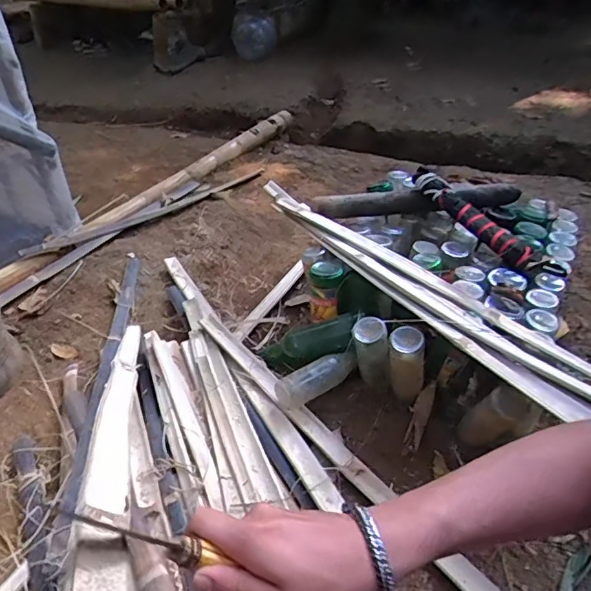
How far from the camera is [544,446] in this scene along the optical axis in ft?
1.311

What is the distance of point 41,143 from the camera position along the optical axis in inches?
61.21

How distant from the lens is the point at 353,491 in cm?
83.7

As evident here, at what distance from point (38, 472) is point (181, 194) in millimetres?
1140

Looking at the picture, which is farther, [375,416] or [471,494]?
[375,416]

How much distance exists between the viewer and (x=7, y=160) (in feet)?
5.521

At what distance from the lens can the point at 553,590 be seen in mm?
736

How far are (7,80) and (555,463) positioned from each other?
161.4 centimetres

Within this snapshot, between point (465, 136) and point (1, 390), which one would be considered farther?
point (465, 136)

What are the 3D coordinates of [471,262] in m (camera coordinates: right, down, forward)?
(0.362, -0.067, 1.050)

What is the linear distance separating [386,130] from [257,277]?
4.660ft

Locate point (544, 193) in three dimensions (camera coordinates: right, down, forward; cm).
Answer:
(90.7, -37.3, 186.2)

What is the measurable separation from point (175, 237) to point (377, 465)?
38.72 inches

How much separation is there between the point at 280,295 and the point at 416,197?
1.306 feet

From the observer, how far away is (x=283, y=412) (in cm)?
95.1

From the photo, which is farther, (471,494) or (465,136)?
(465,136)

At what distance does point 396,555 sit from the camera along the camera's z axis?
1.087 ft

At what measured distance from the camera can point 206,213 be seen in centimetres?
170.2

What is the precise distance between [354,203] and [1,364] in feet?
2.686

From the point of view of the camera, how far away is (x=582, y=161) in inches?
85.75

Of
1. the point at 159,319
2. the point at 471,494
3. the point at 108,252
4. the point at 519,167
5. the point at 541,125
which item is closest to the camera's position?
the point at 471,494

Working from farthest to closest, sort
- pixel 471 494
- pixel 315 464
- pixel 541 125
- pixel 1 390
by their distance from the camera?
1. pixel 541 125
2. pixel 1 390
3. pixel 315 464
4. pixel 471 494

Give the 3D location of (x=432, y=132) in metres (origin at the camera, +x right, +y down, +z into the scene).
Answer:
(0.651, -0.774, 2.425)
